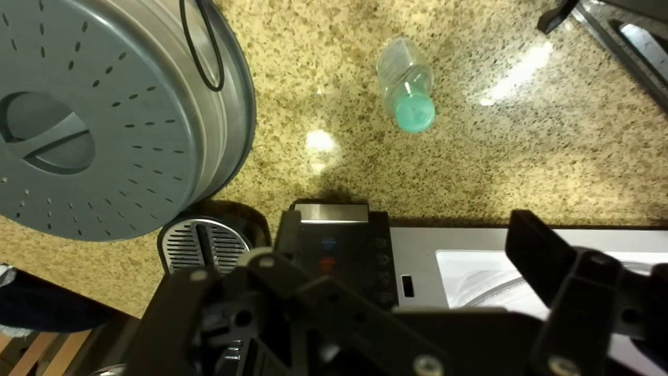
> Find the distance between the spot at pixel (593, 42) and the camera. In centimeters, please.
30.5
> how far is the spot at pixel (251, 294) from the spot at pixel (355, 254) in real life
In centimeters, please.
21.6
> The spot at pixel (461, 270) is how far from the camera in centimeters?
37.9
